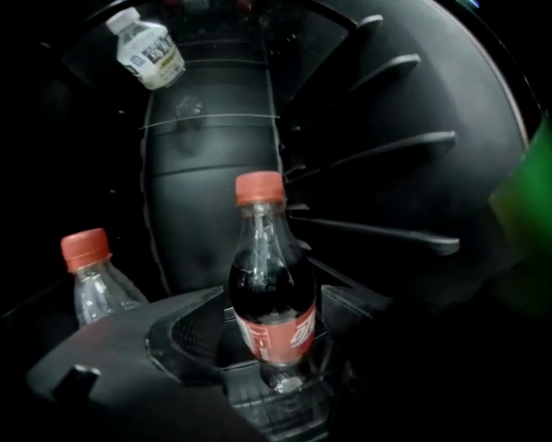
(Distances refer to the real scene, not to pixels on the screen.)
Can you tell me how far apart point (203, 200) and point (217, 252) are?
110 millimetres

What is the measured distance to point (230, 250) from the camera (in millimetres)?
263

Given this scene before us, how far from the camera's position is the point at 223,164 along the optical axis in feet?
0.800

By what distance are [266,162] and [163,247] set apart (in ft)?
0.940

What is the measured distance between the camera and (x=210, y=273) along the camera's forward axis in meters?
0.252

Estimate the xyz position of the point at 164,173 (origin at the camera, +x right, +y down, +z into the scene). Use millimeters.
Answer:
(-228, -99, 205)

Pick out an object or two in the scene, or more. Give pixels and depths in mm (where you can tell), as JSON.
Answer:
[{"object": "white-capped water bottle", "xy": [148, 54]}, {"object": "soda bottle", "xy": [272, 294]}, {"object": "red cap", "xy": [86, 249]}, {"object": "fridge", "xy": [216, 173], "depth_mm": 241}]

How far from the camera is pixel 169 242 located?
8.66 inches

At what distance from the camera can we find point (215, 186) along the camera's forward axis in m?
0.243

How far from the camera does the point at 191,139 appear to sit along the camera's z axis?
0.217 metres

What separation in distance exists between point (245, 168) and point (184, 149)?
0.450 feet

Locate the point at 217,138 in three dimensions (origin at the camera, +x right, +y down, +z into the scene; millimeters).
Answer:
(-126, -177, 235)

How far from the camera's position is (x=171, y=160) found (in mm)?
207

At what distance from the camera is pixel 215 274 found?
0.255 m

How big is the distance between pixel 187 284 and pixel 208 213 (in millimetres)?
164
